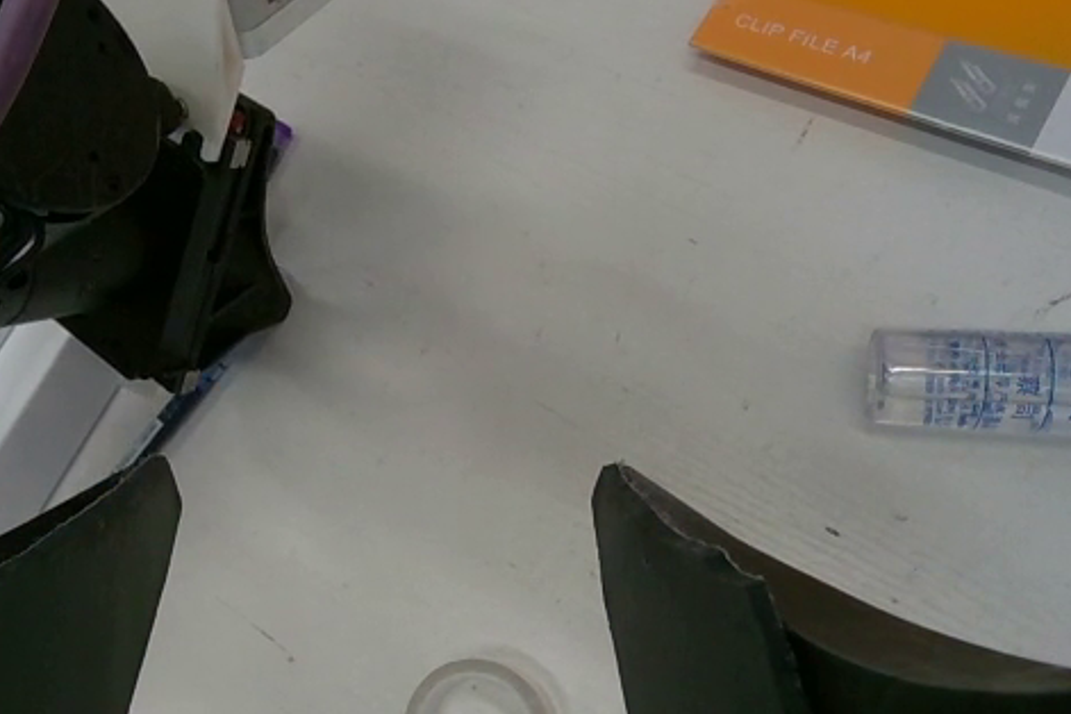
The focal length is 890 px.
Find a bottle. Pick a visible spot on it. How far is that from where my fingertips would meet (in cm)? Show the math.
Where the fingertips would meet: at (383, 485), depth: about 14.9 cm
Bottle: at (962, 383), depth: about 27.8 cm
Ahead = object depth - fingertip depth = 27.8 - 14.9 = 12.9 cm
Right of the fingertips: about 17.7 cm
Down from the fingertips: about -1.8 cm
Straight-line distance = sqrt(ahead^2 + right^2 + down^2) = sqrt(12.9^2 + 17.7^2 + (-1.8)^2) = 22.0 cm
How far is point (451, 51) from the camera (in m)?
0.404
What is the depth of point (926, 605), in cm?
28.4
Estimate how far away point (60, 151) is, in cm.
16.6
